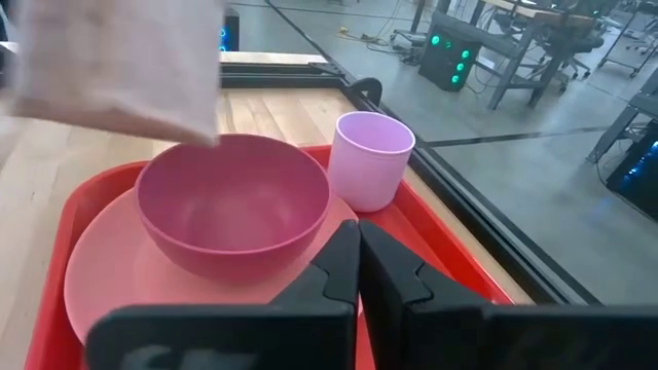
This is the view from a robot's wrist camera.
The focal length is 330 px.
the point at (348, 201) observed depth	365mm
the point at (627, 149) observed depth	2296mm
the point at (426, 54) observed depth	3339mm
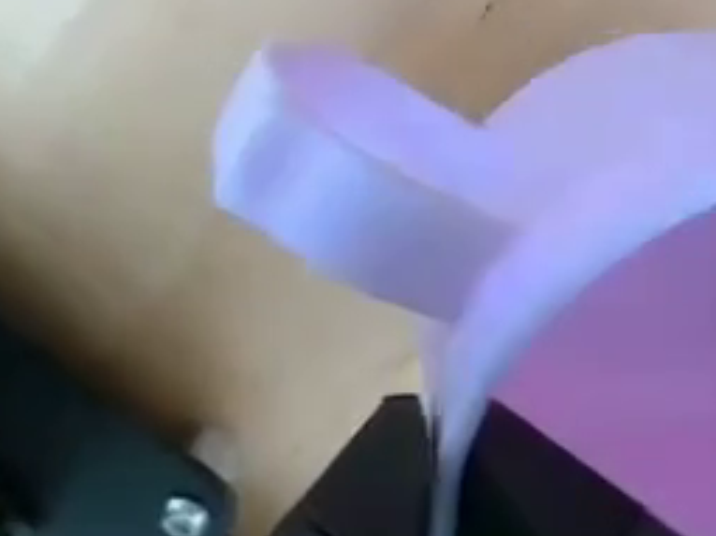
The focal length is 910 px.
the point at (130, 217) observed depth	189mm
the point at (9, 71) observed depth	181mm
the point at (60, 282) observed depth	194mm
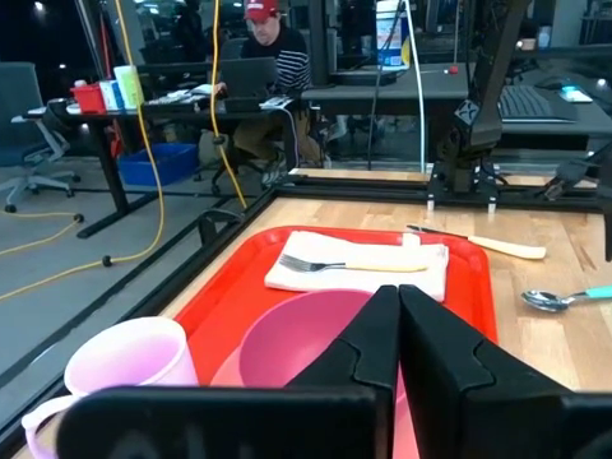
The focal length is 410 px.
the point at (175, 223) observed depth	3026mm
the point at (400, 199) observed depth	778mm
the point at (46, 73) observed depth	4058mm
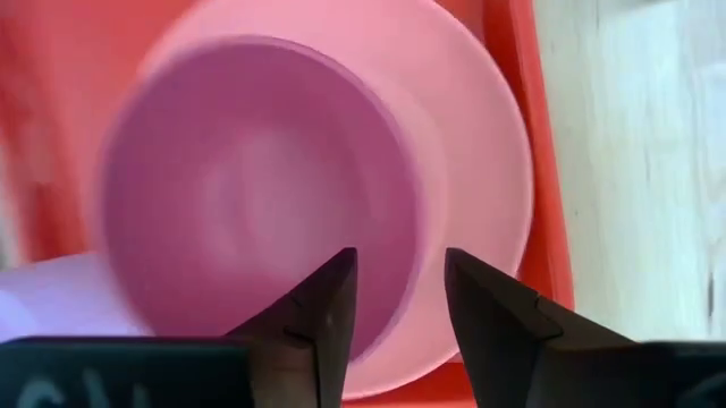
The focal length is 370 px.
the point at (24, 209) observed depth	264mm
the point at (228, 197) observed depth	199mm
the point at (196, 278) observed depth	186mm
